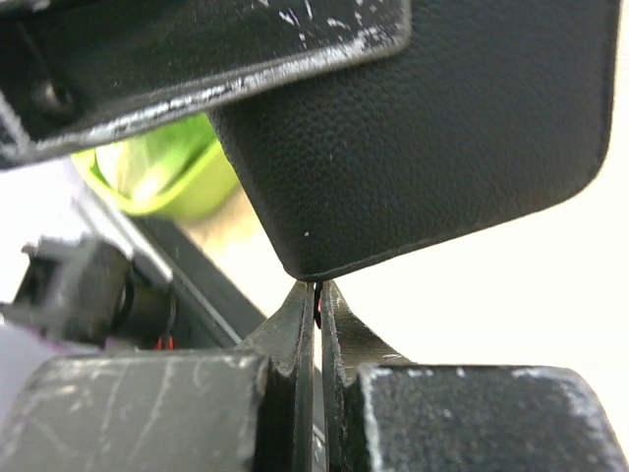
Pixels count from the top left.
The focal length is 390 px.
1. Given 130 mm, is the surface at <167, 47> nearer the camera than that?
yes
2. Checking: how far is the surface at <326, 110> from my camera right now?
95 mm
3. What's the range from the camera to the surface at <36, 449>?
29 mm
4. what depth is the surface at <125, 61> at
72 mm
